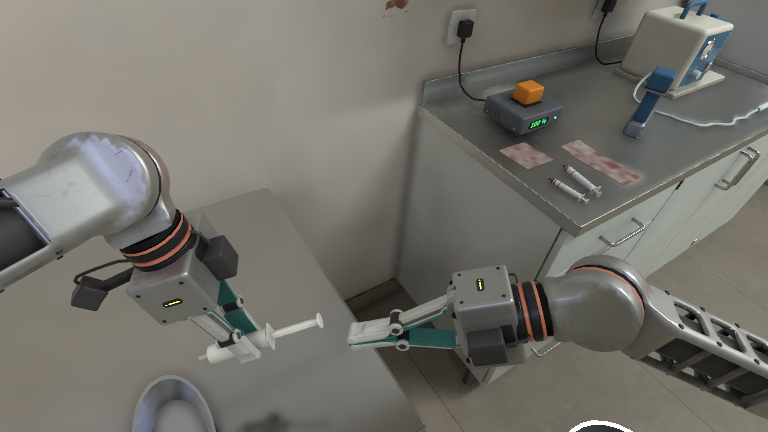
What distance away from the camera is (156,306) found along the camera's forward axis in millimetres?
394

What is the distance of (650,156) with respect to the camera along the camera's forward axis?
1.06 meters

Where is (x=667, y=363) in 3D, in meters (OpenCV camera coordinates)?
(0.301, 0.157, 0.440)

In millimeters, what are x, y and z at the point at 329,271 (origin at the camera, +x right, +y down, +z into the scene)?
(-190, 194, 1443)

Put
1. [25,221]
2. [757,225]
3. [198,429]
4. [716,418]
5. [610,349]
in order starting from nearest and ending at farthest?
[25,221] → [610,349] → [198,429] → [716,418] → [757,225]

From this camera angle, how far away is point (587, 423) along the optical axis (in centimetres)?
112.2

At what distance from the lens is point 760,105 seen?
130.3 cm

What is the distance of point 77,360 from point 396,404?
0.50 m

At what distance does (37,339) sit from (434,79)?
1020 millimetres

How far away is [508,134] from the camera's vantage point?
1.09 metres

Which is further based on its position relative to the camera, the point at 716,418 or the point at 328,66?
the point at 716,418

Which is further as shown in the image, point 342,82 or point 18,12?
point 342,82

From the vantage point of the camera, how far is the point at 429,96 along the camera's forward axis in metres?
1.17

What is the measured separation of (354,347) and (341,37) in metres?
0.71

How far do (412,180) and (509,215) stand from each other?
41.0 centimetres

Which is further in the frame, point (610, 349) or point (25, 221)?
point (610, 349)

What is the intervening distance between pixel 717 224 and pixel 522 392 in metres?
1.35

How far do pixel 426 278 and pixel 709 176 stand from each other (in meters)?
0.94

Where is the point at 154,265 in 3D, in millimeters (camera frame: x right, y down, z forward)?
(-214, 46, 385)

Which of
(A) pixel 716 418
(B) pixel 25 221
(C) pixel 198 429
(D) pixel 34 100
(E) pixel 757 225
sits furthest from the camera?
(E) pixel 757 225

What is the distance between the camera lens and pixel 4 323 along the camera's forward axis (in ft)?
2.24

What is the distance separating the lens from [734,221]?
2297mm

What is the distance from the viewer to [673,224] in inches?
56.10
